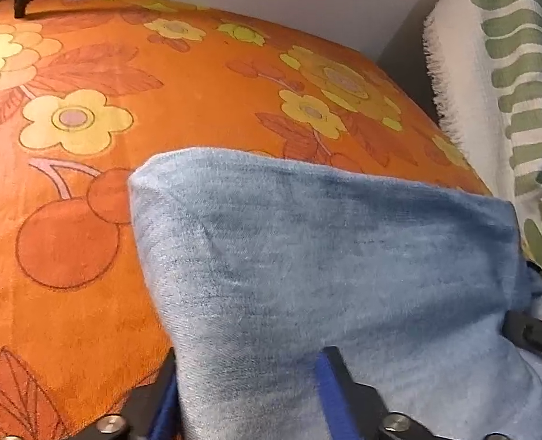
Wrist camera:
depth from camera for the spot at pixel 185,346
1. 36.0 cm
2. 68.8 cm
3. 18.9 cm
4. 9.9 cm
4
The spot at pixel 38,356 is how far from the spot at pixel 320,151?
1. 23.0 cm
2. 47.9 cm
1
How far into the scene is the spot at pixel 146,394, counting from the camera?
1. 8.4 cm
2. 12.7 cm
1
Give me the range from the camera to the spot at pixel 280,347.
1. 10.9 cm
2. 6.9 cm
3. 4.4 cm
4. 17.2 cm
1
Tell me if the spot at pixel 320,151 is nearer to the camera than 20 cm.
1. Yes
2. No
2
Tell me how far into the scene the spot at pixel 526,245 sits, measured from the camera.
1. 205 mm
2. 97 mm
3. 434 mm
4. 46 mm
3
